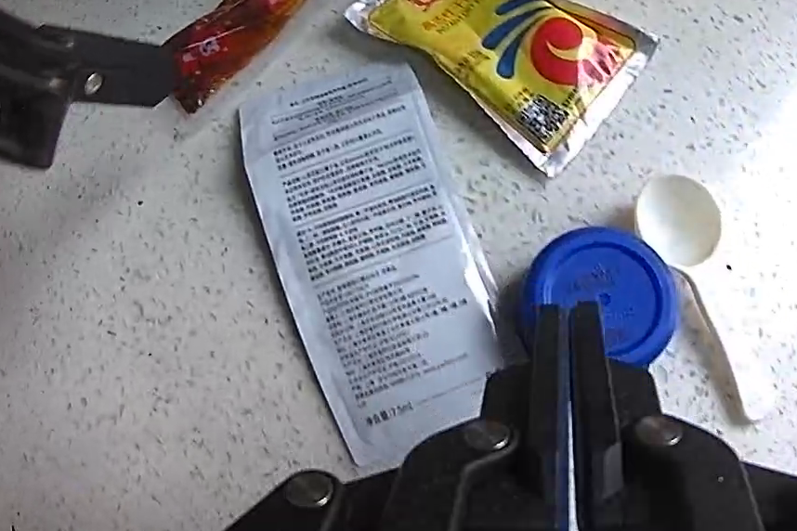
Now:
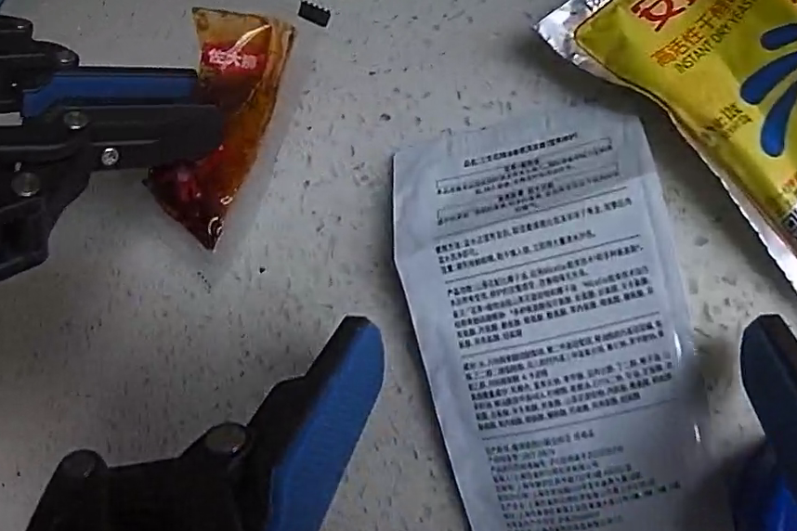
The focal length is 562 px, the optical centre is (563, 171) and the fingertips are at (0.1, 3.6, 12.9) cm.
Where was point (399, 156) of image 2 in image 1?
[244, 107]
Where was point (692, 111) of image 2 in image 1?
[448, 55]
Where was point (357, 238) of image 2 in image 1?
[215, 167]
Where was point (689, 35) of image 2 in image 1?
[446, 13]
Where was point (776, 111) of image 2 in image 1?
[507, 52]
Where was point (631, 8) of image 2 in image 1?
out of view
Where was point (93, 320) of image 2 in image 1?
out of view
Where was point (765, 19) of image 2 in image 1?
out of view
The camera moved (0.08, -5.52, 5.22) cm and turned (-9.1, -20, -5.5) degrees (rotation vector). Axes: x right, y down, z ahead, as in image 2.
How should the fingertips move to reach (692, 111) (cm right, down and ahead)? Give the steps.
In image 1: (448, 55)
Lens distortion: small
Without the rotation = (448, 55) rotated by (9.1, 20, 5.5) degrees = (662, -43)
Disparity in y = -43 − 111 = -154 px
Pixels from centre = -43 − 171 = -214 px
Depth = (focal length × move down − pixels from centre × move ahead) ÷ disparity = (562 × (-5.52) − (-214) × 5.22) ÷ (-154) = (-3102.24 − (-1117.08)) ÷ (-154) = -1985.16 ÷ (-154) = 12.9 cm
Right of the camera = (x − centre x) × depth ÷ focal length = (692 − 563) × 12.9 ÷ 562 = 3.0 cm
Down from the camera = (y − centre y) × depth ÷ focal length = (111 − 171) × 12.9 ÷ 562 = -1.4 cm
Offset = (right, down, depth) − fingertips = (3.0, -1.4, 12.9) − (0.1, 3.6, 12.9) = (2.9, -5.0, 0.0) cm
If I closed now, would that point be between the fingertips? no
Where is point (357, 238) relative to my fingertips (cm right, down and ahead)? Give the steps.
In image 1: (215, 167)
Lens distortion: noticeable, but triangulation still works here
Without the rotation = (215, 167) rotated by (9.1, 20, 5.5) degrees = (448, 62)
Disparity in y = 62 − 238 = -176 px
Pixels from centre = 62 − 171 = -109 px
Depth = (focal length × move down − pixels from centre × move ahead) ÷ disparity = (562 × (-5.52) − (-109) × 5.22) ÷ (-176) = (-3102.24 − (-568.98)) ÷ (-176) = -2533.26 ÷ (-176) = 14.4 cm
Right of the camera ≈ -5.6 cm
Down from the camera ≈ 1.8 cm
Offset = (right, down, depth) − fingertips = (-5.6, 1.8, 14.4) − (0.1, 3.6, 12.9) = (-5.7, -1.8, 1.5) cm
If I closed now, would that point be between the fingertips? no
